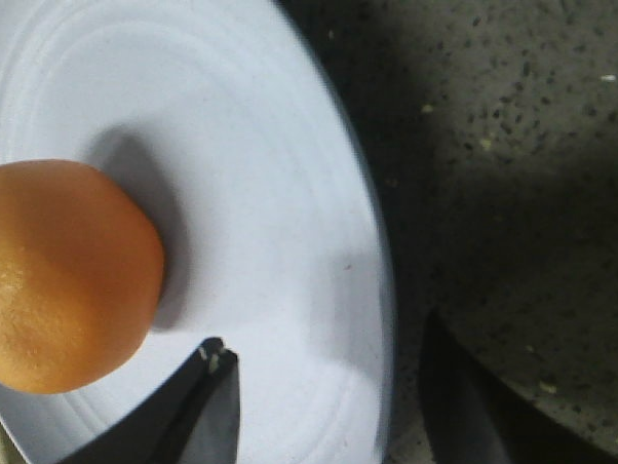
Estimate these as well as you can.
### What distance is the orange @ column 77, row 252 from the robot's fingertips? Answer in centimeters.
8.2 cm

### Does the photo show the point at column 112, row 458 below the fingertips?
Yes

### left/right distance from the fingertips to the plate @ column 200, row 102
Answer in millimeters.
Left: 40 mm

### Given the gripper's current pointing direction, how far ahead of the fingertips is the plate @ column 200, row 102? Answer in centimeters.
6.7 cm

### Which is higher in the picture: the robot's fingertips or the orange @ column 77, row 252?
The orange @ column 77, row 252

